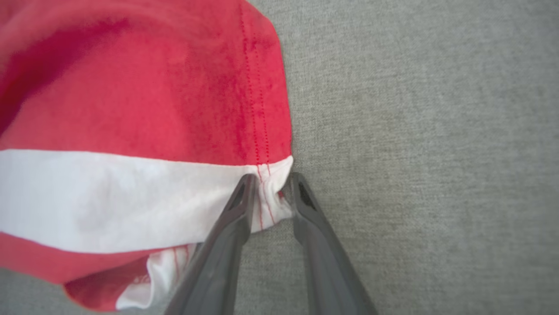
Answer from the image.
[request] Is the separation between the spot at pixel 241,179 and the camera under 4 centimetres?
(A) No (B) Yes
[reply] A
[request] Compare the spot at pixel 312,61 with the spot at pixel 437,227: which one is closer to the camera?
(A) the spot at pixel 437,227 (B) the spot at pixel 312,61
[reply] A
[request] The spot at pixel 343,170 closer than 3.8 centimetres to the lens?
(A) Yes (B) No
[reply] B
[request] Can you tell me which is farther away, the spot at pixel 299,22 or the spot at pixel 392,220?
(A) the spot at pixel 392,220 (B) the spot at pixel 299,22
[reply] B
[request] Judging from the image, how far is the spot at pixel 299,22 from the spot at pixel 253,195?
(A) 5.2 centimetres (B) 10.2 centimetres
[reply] B
